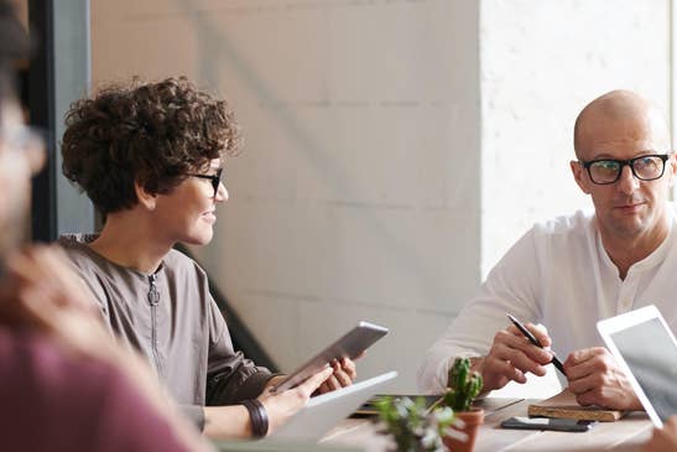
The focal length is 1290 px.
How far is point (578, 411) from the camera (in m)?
2.37
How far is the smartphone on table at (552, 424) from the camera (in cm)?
231.2
